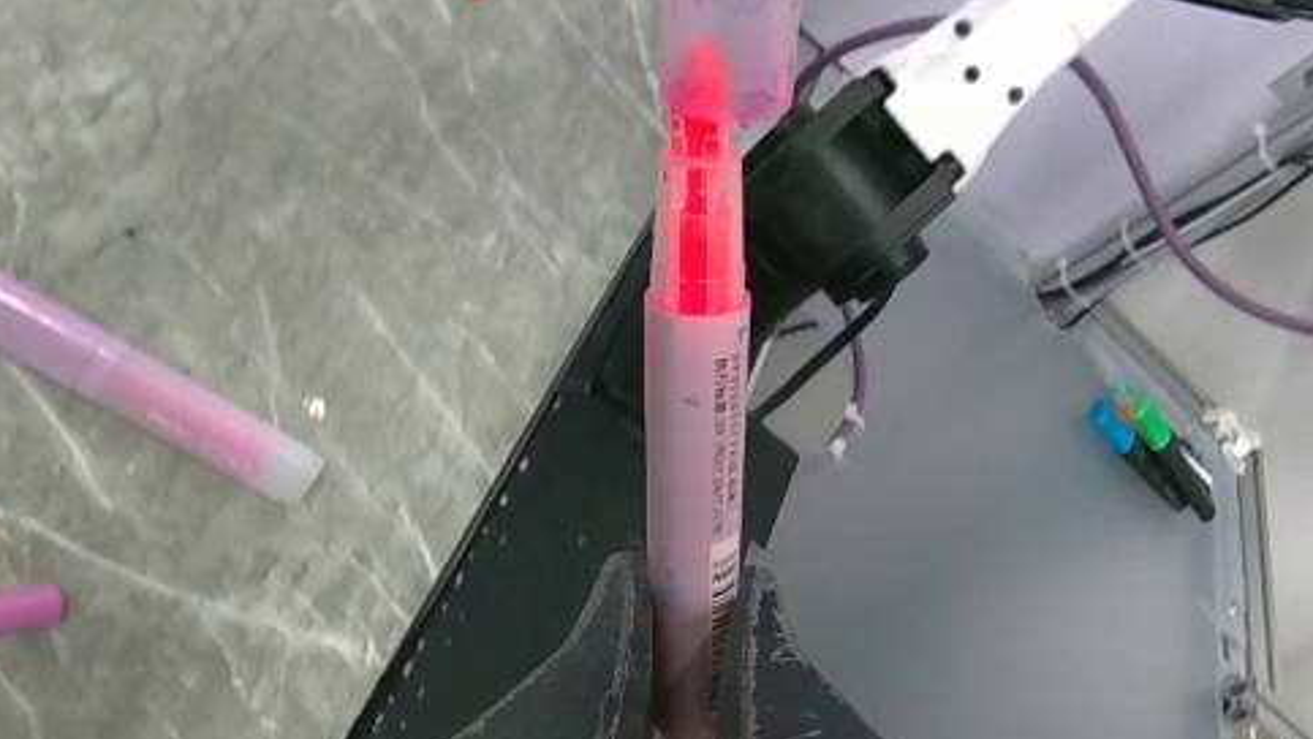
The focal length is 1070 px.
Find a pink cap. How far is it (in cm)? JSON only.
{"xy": [28, 609], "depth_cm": 30.9}
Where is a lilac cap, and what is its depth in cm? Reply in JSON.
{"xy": [14, 319], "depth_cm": 33.0}
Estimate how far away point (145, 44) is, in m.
0.420
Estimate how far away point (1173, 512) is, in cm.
80.0
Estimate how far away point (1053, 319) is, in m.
0.806
